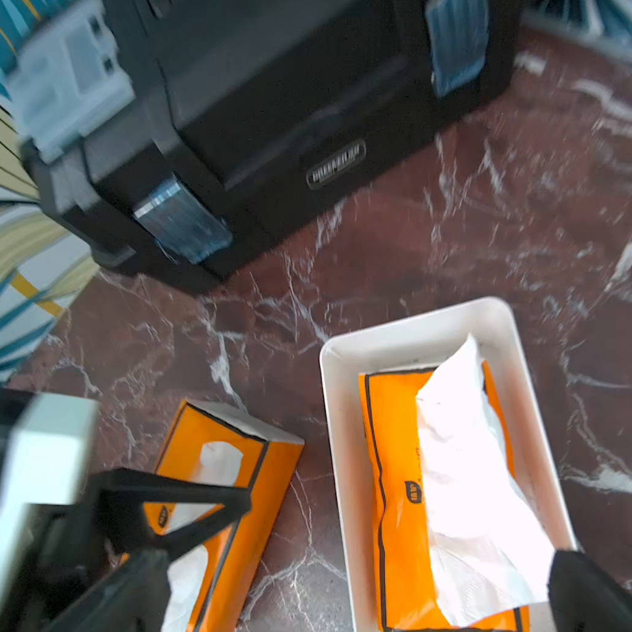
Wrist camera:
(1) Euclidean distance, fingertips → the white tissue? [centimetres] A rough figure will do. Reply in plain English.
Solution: The white tissue is located 16 cm from the end effector's fingertips.
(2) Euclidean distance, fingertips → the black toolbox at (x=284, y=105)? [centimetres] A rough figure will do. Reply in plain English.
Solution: The black toolbox is located 30 cm from the end effector's fingertips.
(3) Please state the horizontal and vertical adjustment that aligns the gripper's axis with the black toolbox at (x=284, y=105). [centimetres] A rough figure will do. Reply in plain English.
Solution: To line the gripper up with the black toolbox at (x=284, y=105) in its own frame, it should move 5 cm left and 10 cm up.
